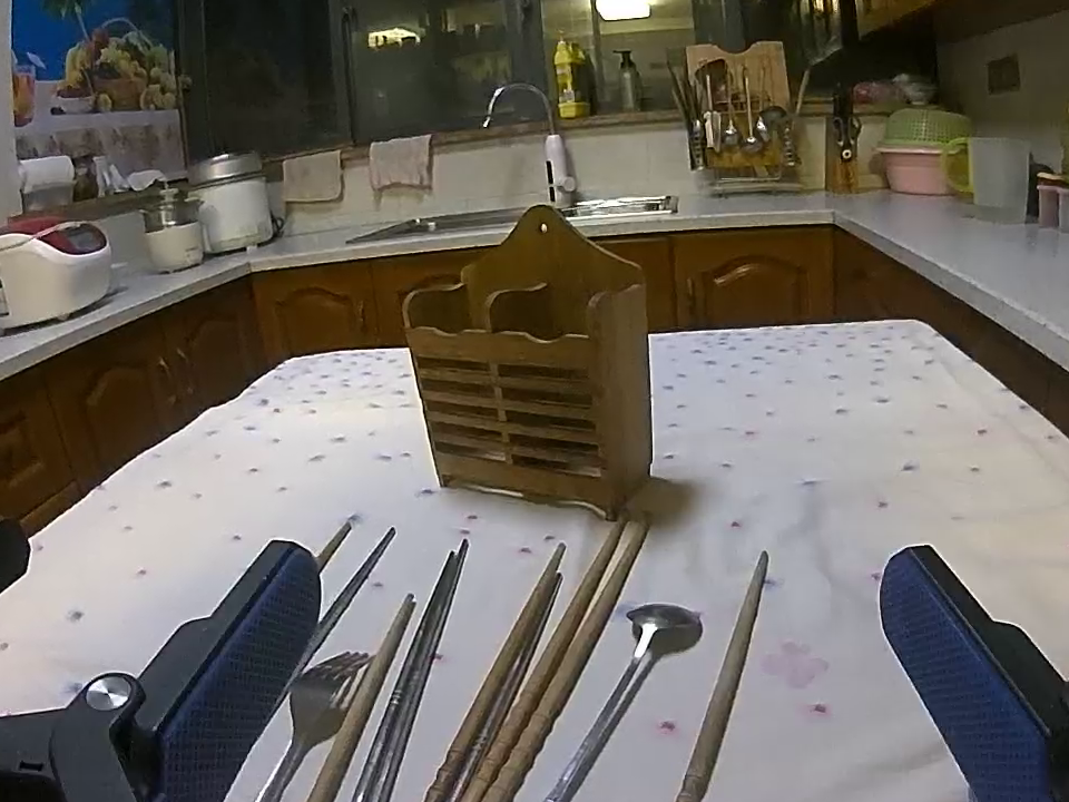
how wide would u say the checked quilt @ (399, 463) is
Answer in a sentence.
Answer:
No checked quilt in view, so I can't say.
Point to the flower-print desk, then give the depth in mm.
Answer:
(970, 477), 391 mm
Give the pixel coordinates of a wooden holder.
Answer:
(532, 377)
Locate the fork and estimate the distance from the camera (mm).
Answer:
(315, 712), 259 mm
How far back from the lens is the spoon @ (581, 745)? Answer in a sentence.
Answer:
The distance between the camera and the spoon @ (581, 745) comes out to 239 mm.
